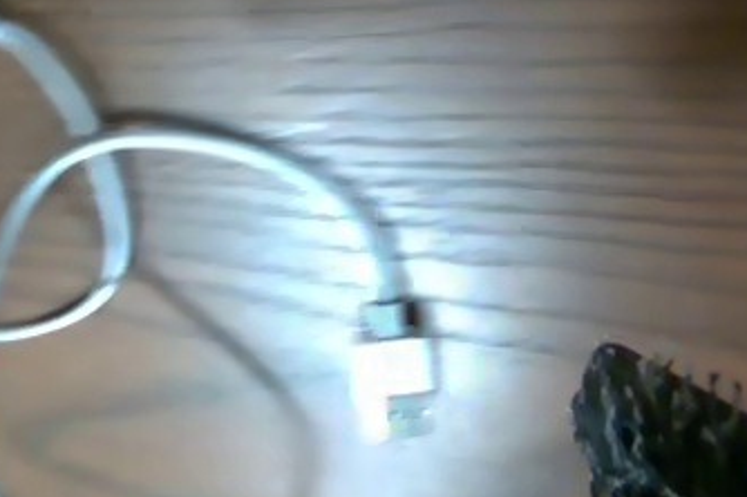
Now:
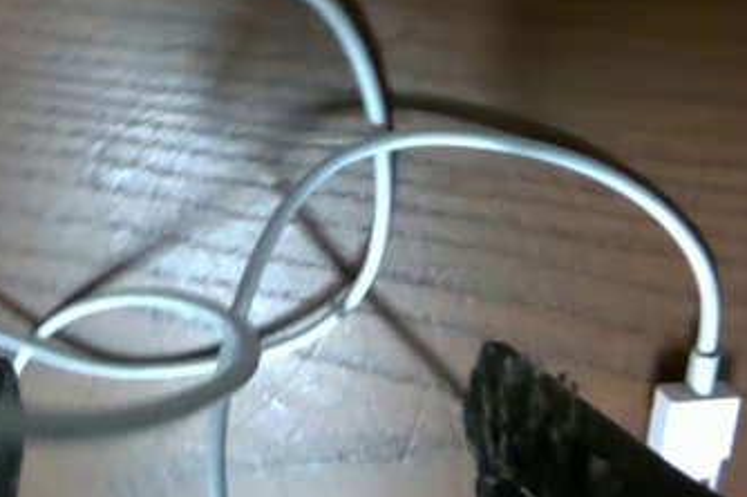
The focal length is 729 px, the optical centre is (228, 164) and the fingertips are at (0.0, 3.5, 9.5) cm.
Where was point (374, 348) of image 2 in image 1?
[152, 309]
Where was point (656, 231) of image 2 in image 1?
[323, 202]
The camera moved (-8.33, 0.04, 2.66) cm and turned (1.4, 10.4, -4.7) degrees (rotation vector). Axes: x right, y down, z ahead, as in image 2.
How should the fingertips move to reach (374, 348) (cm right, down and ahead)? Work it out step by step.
In image 1: (152, 309)
Lens distortion: small
Corrected for the turn = (152, 309) rotated by (-1.4, -10.4, 4.7) degrees = (0, 321)
Disparity in x = 0 − 374 = -374 px
Pixels from centre = 0 − 228 = -228 px
Depth = (focal length × move right − pixels from centre × move ahead) / disparity = (729 × (-8.33) − (-228) × 2.66) / (-374) = (-6072.57 − (-606.48)) / (-374) = -5466.09 / (-374) = 14.6 cm
Right of the camera = (x − centre x) × depth / focal length = (374 − 228) × 14.6 / 729 = 2.9 cm
Down from the camera = (y − centre y) × depth / focal length = (348 − 164) × 14.6 / 729 = 3.7 cm
Offset = (right, down, depth) − fingertips = (2.9, 3.7, 14.6) − (0.0, 3.5, 9.5) = (2.9, 0.2, 5.1) cm
Would the fingertips close on that exact spot? no
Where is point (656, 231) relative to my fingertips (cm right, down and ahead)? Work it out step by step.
In image 1: (323, 202)
Lens distortion: small
Corrected for the turn = (323, 202) rotated by (-1.4, -10.4, 4.7) degrees = (186, 222)
Disparity in x = 186 − 656 = -470 px
Pixels from centre = 186 − 228 = -42 px
Depth = (focal length × move right − pixels from centre × move ahead) / disparity = (729 × (-8.33) − (-42) × 2.66) / (-470) = (-6072.57 − (-111.72)) / (-470) = -5960.85 / (-470) = 12.7 cm
Right of the camera = (x − centre x) × depth / focal length = (656 − 228) × 12.7 / 729 = 7.5 cm
Down from the camera = (y − centre y) × depth / focal length = (231 − 164) × 12.7 / 729 = 1.2 cm
Offset = (right, down, depth) − fingertips = (7.5, 1.2, 12.7) − (0.0, 3.5, 9.5) = (7.5, -2.3, 3.2) cm
Would the fingertips close on that exact spot? no
